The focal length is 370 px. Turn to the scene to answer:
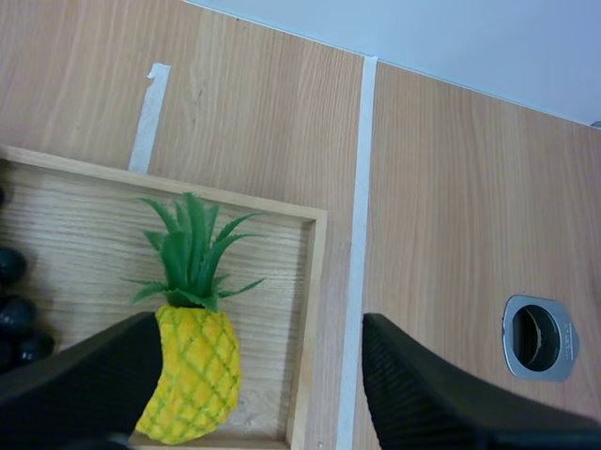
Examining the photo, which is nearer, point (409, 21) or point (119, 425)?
point (119, 425)

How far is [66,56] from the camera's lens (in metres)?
0.246

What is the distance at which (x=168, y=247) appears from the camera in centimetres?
17.9

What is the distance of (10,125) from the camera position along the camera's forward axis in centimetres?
22.9

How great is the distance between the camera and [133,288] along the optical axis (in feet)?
0.733

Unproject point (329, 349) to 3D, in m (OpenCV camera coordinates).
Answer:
(0.019, 0.086, 0.259)

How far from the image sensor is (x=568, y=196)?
351 millimetres

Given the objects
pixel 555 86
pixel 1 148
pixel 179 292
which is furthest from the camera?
pixel 555 86

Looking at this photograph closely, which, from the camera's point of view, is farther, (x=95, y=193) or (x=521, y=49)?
(x=521, y=49)

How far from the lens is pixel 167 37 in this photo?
10.59 inches

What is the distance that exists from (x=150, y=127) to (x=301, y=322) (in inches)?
6.73

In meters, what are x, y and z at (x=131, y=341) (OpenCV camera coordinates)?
(-0.047, 0.031, 0.099)

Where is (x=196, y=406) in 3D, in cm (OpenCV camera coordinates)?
(-5.0, 8.3, 16.9)

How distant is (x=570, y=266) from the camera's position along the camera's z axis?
13.19 inches

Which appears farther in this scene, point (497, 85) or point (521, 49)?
point (497, 85)

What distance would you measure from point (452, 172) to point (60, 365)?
312mm

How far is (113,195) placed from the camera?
229mm

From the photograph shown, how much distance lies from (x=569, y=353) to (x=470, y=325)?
0.337 ft

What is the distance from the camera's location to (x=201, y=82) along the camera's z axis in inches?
10.62

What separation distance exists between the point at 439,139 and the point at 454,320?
0.156 meters

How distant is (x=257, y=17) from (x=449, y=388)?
30.4 centimetres

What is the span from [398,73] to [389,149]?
7.5 cm

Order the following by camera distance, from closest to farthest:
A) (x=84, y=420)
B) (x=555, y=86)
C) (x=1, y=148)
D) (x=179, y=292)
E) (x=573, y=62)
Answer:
(x=84, y=420)
(x=179, y=292)
(x=1, y=148)
(x=573, y=62)
(x=555, y=86)
